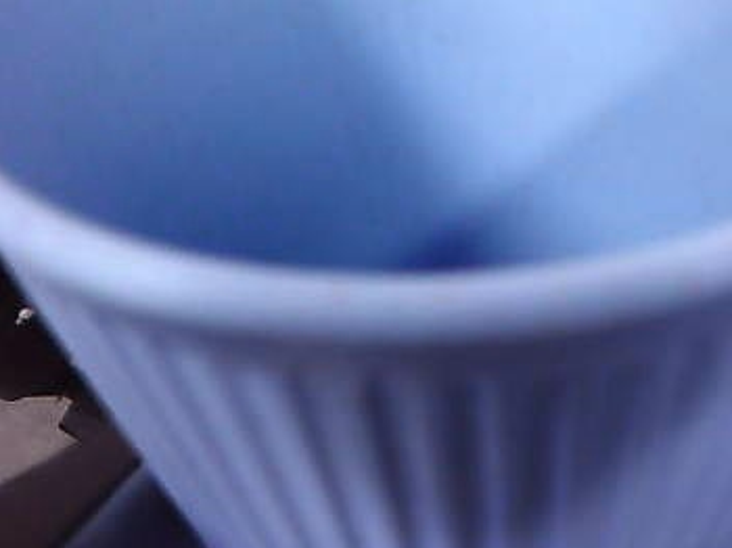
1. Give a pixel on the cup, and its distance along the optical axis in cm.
(467, 216), 13.3 cm
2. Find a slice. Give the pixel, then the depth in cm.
This photo doesn't show any slice.
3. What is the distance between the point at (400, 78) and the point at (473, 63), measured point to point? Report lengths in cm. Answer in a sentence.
In the real scene, the point at (400, 78) and the point at (473, 63) are separated by 1.0 cm, point to point.
